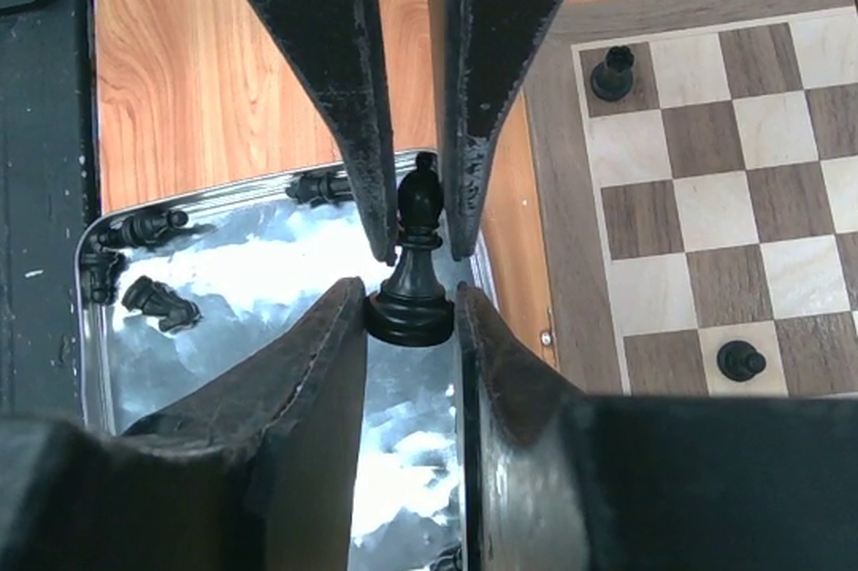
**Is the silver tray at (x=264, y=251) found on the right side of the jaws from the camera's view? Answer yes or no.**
No

